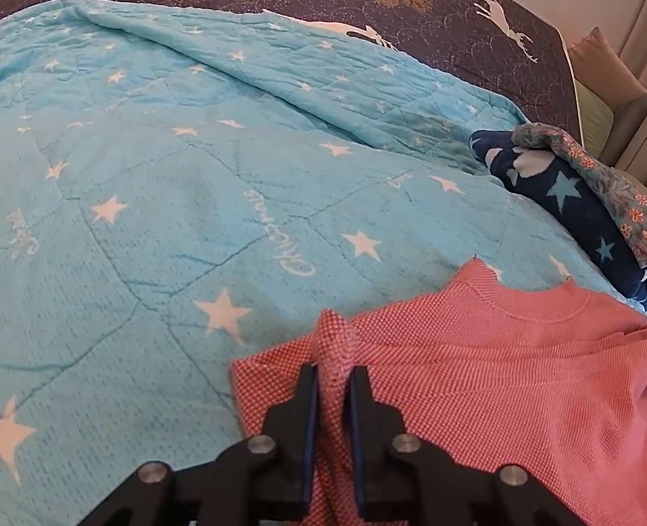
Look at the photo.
Is pixel (373, 214) less than 0.3 m from the camera?
Answer:
yes
What is the distance between the camera and pixel (612, 202)?
Answer:
approx. 0.272 m
How far away from the viewer does pixel (403, 33) sit?
Answer:
approx. 0.613 m
how far pixel (148, 227) from pixel (181, 43)
Answer:
approx. 0.421 m
Give me the depth of pixel (181, 43).
Answer:
approx. 0.411 m
